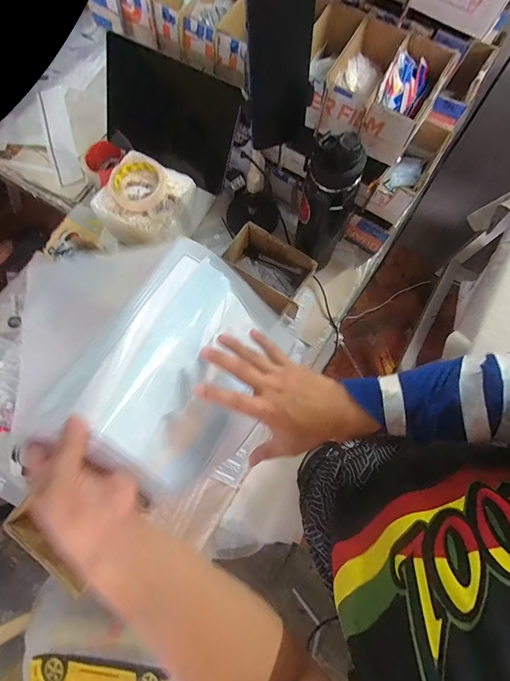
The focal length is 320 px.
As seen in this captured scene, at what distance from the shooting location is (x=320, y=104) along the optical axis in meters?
0.49

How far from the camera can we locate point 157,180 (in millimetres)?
561

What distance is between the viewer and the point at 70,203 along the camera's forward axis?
2.324 feet

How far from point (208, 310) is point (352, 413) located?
0.739ft

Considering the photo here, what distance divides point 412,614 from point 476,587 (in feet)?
0.13

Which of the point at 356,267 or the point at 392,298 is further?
the point at 392,298

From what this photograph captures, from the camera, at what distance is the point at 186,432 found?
386mm

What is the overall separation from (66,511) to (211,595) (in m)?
0.15

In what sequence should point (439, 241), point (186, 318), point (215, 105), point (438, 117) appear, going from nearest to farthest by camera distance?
point (186, 318), point (215, 105), point (438, 117), point (439, 241)

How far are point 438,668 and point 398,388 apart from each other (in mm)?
204

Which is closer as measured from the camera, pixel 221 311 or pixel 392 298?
pixel 221 311

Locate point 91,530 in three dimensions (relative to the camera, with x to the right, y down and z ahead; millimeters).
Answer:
(-130, 151, 251)

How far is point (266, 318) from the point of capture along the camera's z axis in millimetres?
524

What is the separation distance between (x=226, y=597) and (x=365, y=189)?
58.8 centimetres

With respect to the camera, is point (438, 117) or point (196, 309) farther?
point (438, 117)

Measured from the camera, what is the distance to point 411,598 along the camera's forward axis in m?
0.19

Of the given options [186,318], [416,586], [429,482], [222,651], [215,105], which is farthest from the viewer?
[215,105]

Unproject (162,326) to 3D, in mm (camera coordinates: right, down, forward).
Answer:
(-111, -17, 379)

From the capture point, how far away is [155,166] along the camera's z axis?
1.859 feet

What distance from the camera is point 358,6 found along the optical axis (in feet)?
1.66

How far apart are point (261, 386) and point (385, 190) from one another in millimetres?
477

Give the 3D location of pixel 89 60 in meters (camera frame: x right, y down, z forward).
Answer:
(-0.413, -0.696, 0.789)

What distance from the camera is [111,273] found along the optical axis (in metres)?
0.49
